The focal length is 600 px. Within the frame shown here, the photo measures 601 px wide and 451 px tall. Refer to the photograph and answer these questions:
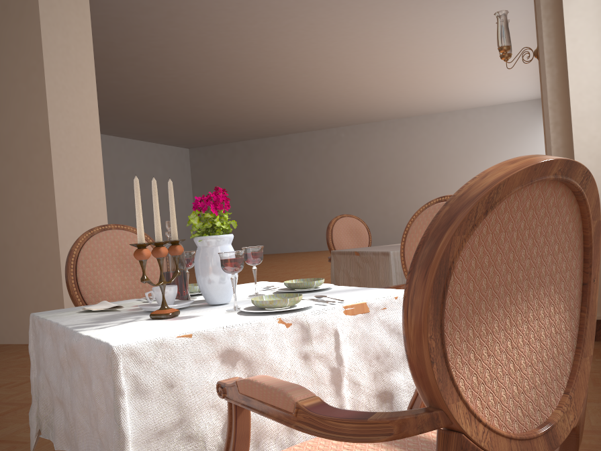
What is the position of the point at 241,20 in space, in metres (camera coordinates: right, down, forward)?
(-0.88, -3.06, 8.93)

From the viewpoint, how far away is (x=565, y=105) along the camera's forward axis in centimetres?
390

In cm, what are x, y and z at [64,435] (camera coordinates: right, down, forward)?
(-56, 50, 141)

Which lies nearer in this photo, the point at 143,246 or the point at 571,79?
the point at 143,246

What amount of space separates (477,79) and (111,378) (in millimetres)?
14339

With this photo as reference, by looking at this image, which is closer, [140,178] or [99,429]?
[99,429]

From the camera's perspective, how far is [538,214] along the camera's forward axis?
810mm

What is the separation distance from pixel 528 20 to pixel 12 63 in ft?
26.8

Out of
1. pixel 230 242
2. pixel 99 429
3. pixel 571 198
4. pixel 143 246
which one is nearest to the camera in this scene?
pixel 571 198

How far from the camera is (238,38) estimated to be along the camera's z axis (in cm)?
975

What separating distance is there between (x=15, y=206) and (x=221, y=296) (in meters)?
4.57

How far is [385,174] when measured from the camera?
1899 cm

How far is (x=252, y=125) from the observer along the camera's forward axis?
702 inches

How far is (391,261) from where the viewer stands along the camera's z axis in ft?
11.2

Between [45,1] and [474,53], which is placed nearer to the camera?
[45,1]

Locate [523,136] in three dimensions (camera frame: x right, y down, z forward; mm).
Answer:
(6520, -2601, 17453)

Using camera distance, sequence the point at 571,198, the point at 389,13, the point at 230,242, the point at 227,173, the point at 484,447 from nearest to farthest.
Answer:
the point at 484,447 → the point at 571,198 → the point at 230,242 → the point at 389,13 → the point at 227,173

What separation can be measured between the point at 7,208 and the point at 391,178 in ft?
48.1

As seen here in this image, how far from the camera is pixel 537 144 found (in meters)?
17.3

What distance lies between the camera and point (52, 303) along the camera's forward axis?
17.2 ft

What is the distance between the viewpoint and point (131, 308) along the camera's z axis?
1.60 m

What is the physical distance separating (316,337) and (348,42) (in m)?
9.82

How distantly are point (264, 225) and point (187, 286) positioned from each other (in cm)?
1904
